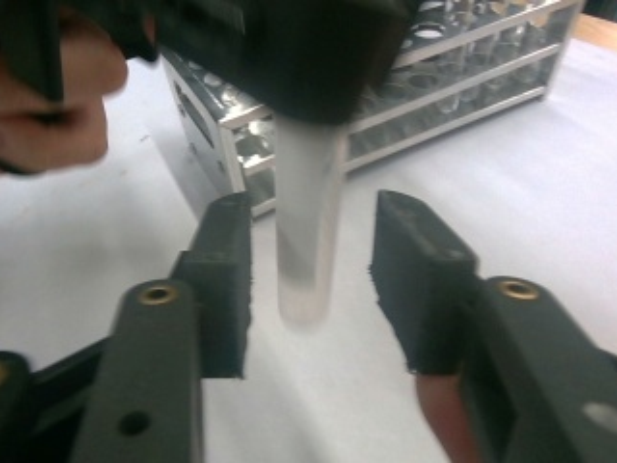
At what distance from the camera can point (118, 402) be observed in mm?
49

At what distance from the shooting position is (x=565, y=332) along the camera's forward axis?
0.207ft

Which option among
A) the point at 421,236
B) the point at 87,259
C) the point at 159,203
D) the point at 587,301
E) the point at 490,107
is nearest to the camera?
the point at 421,236

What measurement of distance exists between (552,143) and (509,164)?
0.124 ft

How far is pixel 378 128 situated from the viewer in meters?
0.255

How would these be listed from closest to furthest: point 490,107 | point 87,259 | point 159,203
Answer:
1. point 87,259
2. point 159,203
3. point 490,107

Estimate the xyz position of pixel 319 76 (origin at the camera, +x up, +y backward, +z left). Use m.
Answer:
(0.024, -0.065, -0.002)

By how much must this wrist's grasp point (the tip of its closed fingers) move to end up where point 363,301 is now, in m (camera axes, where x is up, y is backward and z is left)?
(-0.028, -0.092, -0.024)

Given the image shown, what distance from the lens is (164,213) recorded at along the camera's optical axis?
0.256 meters

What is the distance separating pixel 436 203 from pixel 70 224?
0.734 ft

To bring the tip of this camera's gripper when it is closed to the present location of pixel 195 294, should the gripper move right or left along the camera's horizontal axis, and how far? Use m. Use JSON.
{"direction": "left", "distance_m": 0.022}

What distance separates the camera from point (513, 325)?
0.210 feet

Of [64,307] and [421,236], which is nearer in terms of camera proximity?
[421,236]

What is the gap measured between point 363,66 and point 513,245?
0.190 meters

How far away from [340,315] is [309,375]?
0.033 meters

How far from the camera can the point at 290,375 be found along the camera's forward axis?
0.181 metres

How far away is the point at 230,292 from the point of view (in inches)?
2.99

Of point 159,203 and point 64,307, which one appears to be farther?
point 159,203

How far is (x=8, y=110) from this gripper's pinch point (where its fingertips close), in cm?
11.2

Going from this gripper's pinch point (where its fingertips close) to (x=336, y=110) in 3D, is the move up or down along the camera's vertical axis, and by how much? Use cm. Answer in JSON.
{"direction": "up", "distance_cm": 2.6}

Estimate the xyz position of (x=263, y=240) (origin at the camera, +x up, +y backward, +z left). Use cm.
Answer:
(-0.5, -23.5, 2.6)

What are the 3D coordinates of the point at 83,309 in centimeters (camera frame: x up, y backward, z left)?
(-4.0, -20.9, 11.6)

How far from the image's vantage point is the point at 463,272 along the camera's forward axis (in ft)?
0.249

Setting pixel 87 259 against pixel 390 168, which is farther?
pixel 390 168

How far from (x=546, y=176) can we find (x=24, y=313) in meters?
0.304

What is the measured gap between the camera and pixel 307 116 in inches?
2.77

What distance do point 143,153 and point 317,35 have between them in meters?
0.271
